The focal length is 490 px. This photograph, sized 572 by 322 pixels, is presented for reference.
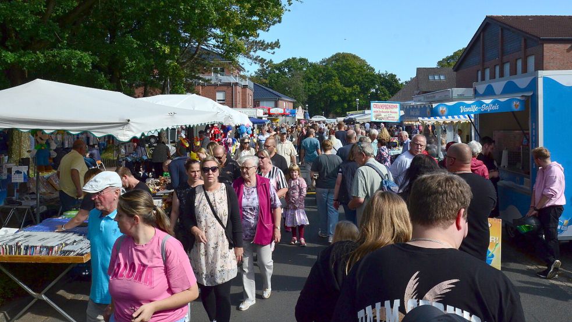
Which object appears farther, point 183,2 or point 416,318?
point 183,2

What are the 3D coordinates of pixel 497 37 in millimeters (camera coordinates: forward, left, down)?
(39844, -17308, -10108)

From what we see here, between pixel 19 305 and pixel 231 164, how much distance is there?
377cm

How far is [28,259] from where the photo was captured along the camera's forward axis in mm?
4750

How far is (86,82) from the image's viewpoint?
15656 mm

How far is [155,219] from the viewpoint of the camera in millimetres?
3209

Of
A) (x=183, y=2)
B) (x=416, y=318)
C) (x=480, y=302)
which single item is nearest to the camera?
(x=416, y=318)

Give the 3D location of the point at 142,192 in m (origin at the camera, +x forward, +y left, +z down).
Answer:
(3.19, 0.94, 0.21)

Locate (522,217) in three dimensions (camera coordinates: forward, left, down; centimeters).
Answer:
(748, -363, 87)

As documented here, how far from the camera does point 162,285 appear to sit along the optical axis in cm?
297

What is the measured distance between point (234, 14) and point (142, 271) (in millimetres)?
18060

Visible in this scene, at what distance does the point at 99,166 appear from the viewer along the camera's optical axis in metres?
13.0

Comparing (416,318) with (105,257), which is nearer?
(416,318)

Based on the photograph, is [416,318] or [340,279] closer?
[416,318]

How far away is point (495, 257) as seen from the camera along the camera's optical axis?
5.82 meters

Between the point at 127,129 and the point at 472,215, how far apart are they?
4.27 m

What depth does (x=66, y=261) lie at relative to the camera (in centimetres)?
465

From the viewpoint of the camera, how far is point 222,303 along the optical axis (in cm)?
449

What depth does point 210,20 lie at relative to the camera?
16891 mm

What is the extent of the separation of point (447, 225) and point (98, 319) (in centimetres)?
295

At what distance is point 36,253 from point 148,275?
2.44m

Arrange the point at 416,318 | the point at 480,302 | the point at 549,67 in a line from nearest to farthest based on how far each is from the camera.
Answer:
1. the point at 416,318
2. the point at 480,302
3. the point at 549,67

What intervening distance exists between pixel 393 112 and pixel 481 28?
31896 millimetres
